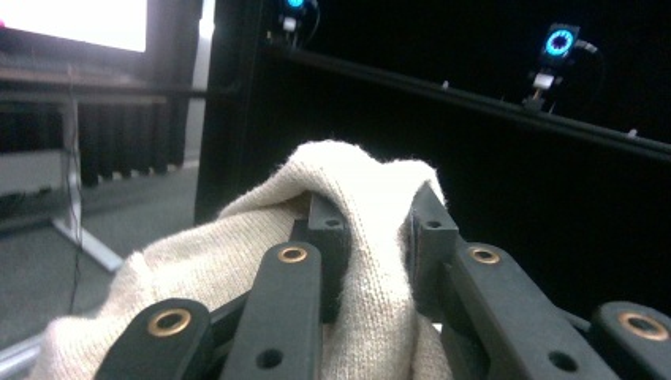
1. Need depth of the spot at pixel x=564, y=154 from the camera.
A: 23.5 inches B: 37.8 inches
B: 37.8 inches
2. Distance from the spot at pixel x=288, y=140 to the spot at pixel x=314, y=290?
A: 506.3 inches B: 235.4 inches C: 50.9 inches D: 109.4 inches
C: 50.9 inches
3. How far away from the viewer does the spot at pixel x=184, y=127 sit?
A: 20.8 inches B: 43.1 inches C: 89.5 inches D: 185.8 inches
C: 89.5 inches
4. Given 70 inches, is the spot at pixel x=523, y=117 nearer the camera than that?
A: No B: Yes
B: Yes
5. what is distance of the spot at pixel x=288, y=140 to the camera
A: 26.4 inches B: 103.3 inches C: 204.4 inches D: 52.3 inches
D: 52.3 inches
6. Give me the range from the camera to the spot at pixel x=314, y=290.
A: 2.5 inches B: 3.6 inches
A: 2.5 inches
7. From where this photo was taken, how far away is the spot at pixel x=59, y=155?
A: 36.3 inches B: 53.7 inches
B: 53.7 inches
